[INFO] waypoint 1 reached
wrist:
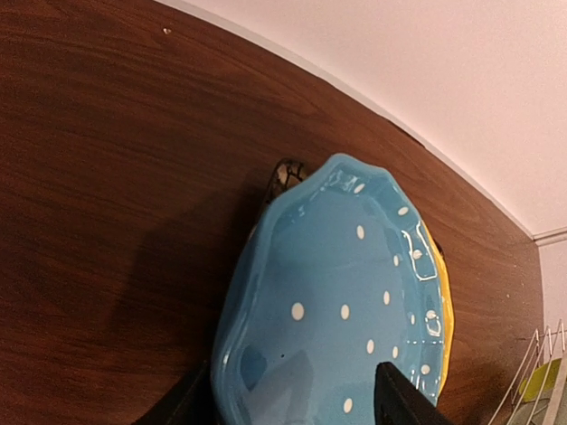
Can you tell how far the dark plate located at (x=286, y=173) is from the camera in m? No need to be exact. 0.19
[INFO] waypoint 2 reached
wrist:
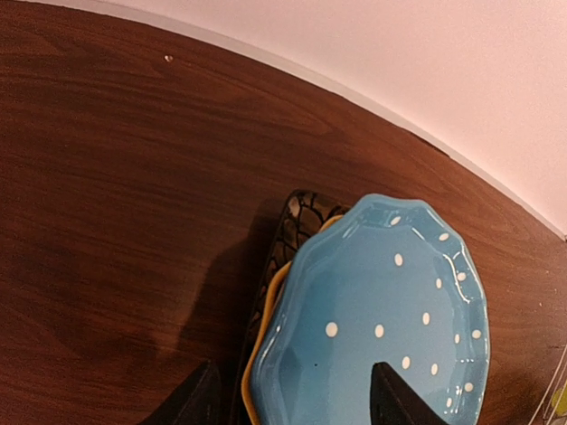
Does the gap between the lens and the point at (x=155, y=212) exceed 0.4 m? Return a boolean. false
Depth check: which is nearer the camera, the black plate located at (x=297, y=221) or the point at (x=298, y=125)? black plate located at (x=297, y=221)
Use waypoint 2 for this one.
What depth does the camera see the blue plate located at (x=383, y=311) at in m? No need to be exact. 0.16
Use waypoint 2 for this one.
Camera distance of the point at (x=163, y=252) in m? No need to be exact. 0.16
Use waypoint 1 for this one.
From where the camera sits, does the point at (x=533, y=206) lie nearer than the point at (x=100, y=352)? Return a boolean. false
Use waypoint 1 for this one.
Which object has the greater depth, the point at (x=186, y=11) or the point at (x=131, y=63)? point at (x=186, y=11)
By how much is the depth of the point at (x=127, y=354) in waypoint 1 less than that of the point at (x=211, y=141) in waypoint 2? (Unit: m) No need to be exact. 0.06
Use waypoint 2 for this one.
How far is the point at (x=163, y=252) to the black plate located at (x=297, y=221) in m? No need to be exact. 0.08
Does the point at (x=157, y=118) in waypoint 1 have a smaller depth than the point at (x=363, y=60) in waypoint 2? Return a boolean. true
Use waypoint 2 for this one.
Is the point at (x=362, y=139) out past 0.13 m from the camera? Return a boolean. true
